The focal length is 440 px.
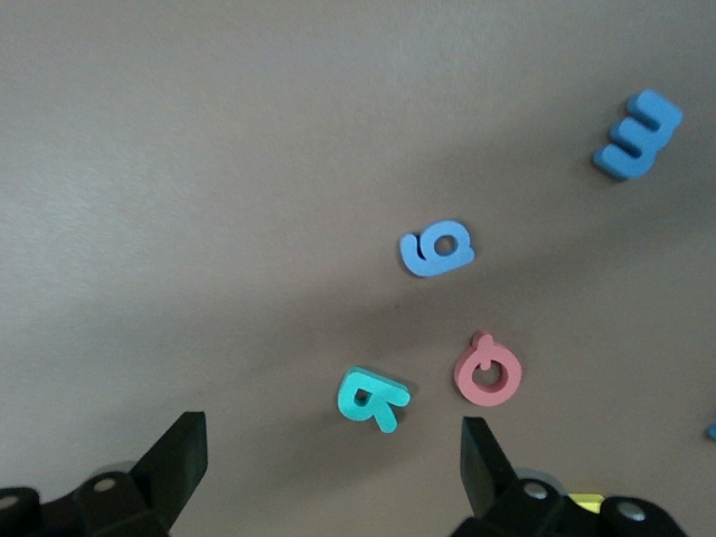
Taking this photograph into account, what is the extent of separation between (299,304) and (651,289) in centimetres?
18.2

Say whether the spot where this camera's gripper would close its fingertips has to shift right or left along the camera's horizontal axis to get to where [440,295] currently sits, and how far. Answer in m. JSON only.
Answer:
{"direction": "right", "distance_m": 0.050}

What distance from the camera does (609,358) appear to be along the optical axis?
230 mm

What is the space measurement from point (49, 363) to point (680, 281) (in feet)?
1.06

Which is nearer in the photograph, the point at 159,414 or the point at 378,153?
the point at 378,153

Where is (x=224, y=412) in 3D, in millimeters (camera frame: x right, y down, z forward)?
(-72, 73, 226)

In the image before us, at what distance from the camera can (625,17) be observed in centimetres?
19.6

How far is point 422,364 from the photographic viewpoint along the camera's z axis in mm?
226

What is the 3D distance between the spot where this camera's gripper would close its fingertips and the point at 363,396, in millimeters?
65

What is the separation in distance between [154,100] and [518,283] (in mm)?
193

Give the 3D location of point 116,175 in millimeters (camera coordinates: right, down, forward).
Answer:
(-114, -46, 200)

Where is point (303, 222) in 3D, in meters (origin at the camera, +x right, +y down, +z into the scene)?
(-0.028, -0.025, 0.208)

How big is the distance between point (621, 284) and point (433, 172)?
0.374 ft

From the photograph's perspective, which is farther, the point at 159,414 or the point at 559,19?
the point at 159,414

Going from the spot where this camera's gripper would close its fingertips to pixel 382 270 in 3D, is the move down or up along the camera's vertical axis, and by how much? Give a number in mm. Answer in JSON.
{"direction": "up", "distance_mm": 64}

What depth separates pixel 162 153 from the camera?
199 millimetres

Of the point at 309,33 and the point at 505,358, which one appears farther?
the point at 505,358

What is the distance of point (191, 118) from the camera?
197 mm

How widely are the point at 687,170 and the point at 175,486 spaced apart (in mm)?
257

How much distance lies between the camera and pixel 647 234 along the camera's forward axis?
0.22 m

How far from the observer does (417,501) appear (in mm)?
242

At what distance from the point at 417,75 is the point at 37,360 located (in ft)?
0.76

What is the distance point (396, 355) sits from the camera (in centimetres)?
22.4

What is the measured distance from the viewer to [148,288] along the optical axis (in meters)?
0.21

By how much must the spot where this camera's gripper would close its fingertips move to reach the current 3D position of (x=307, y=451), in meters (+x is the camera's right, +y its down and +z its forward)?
(-0.019, 0.034, 0.068)
